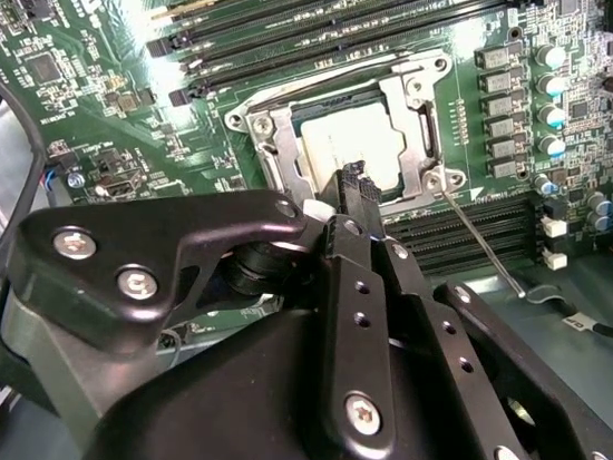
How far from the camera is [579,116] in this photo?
19.5cm

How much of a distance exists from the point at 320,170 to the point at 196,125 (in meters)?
0.061

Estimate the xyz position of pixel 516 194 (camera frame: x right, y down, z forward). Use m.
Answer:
(0.105, -0.018, 0.217)

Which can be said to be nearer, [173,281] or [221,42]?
[173,281]

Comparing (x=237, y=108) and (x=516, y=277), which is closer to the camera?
(x=237, y=108)

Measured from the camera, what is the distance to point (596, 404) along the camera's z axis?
171 millimetres

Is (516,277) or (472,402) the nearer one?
(472,402)

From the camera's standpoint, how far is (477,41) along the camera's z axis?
0.181 meters

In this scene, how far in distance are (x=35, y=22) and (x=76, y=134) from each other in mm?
49

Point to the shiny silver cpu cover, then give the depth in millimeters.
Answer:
(420, 123), 194 millimeters

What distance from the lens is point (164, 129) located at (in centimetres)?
20.6

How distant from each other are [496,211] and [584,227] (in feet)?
0.167

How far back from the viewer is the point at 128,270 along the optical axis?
75 mm

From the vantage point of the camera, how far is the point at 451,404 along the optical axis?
7.7 cm

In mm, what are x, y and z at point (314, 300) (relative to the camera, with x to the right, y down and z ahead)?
(2, 16, 101)

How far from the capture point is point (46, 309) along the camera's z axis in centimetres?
7.0

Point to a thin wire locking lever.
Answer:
[476, 236]

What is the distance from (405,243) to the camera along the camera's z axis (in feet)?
0.756

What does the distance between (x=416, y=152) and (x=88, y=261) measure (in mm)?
159
